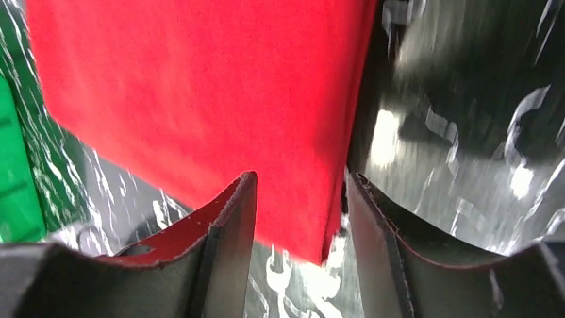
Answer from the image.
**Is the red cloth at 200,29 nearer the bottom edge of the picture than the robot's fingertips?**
No

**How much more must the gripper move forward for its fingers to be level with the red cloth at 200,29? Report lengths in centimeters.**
6.8 cm

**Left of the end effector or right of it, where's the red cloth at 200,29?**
Left

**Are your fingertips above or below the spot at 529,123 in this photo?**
Below

